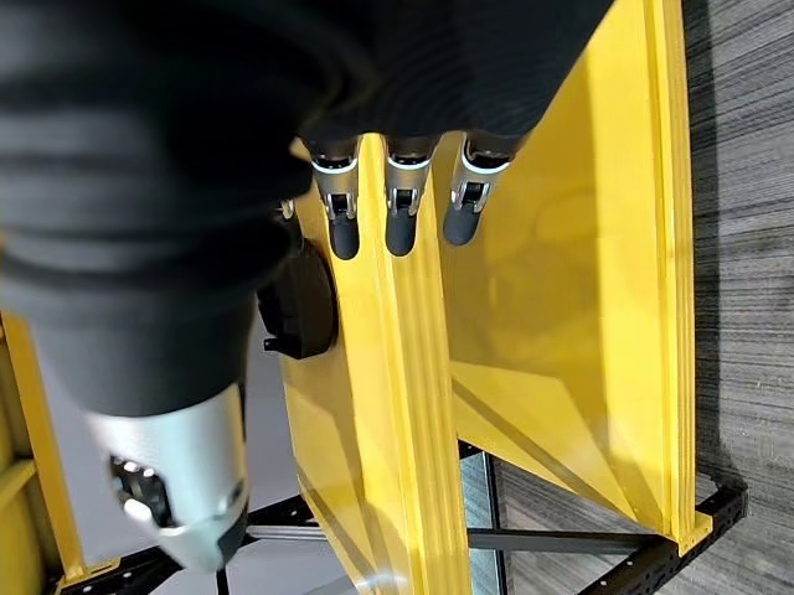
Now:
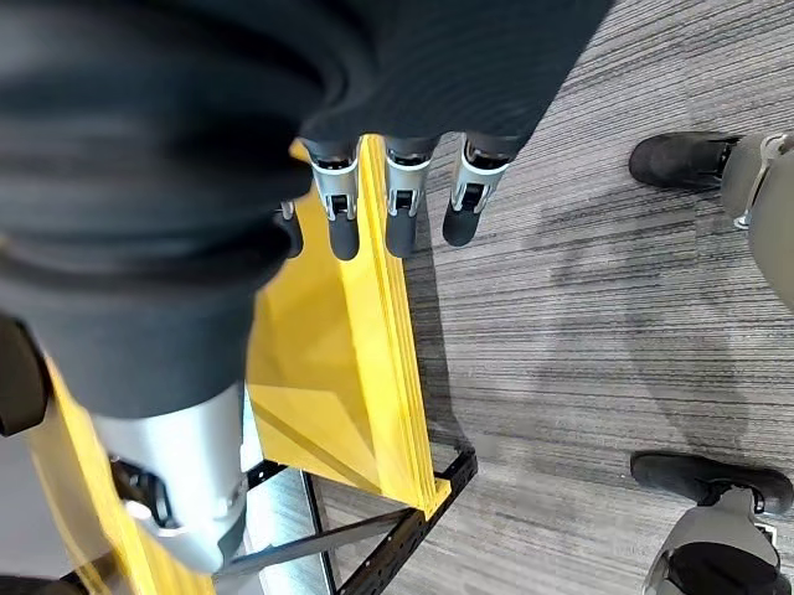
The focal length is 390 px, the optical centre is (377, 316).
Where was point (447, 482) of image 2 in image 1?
[708, 519]
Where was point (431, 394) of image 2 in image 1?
hidden
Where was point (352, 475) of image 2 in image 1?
[570, 478]
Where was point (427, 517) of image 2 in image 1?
[681, 552]
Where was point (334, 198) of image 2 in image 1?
on the gripper
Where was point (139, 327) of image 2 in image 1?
on the gripper
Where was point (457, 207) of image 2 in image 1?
on the gripper
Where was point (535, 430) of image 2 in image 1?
out of view
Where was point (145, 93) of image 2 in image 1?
on the gripper
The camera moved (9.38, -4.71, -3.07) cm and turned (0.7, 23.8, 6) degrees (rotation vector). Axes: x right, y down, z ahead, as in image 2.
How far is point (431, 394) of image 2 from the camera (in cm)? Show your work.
Match in image 1: hidden, so can't triangulate
Estimated depth ≈ 77.3 cm
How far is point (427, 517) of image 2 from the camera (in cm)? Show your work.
Match in image 1: (681, 552)
Lens distortion: small
Corrected for the turn = (681, 552) rotated by (-0.7, -23.8, -6) degrees = (494, 492)
Disparity in x = 494 - 427 = 67 px
Pixels from centre = 494 - 377 = 117 px
Depth = (focal length · move right - pixels from centre · move ahead) / disparity = (390 · 9.38 - 117 · (-3.07)) / 67 = (3658.2 - (-359.19)) / 67 = 4017.39 / 67 = 60.0 cm
